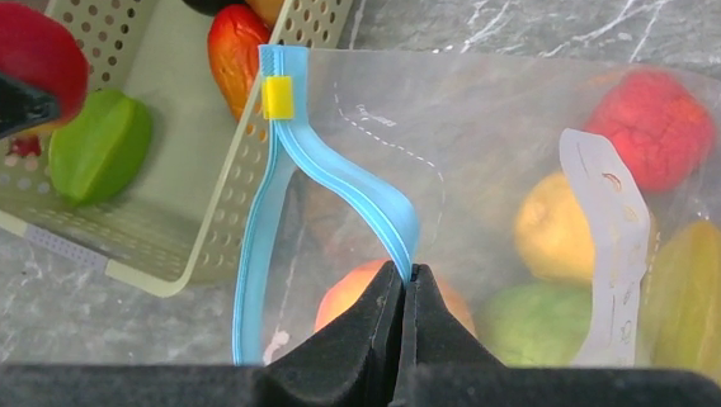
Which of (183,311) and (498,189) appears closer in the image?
(498,189)

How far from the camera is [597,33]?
1.174 feet

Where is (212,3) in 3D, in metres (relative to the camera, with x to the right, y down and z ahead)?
(-0.114, -0.157, 0.446)

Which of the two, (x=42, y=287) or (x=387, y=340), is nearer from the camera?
(x=387, y=340)

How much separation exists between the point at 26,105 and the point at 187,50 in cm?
20.5

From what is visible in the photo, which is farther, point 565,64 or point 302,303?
point 302,303

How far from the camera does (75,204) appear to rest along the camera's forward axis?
474 mm

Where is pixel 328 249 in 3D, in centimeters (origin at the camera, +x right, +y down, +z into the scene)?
(-2.3, 3.4, 41.1)

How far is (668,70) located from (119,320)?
0.455 metres

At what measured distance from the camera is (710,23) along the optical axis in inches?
12.98

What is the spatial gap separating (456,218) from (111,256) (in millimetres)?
232

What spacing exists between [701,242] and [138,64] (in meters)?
0.470

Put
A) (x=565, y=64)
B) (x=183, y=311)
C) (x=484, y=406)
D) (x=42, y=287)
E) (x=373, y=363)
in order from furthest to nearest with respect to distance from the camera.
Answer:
(x=42, y=287) > (x=183, y=311) > (x=565, y=64) > (x=373, y=363) > (x=484, y=406)

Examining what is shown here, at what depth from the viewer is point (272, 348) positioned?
413mm

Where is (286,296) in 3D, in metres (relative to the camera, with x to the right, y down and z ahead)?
(-0.054, 0.069, 0.417)

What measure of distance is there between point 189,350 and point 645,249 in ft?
1.113

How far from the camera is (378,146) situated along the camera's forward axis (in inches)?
16.18

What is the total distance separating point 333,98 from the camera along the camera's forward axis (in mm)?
426

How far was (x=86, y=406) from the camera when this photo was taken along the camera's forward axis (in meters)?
0.034

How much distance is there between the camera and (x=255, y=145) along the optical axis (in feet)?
1.229

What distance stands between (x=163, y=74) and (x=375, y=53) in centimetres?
19.7

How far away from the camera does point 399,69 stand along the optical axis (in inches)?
16.20

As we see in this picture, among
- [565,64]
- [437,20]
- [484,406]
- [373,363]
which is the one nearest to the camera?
[484,406]
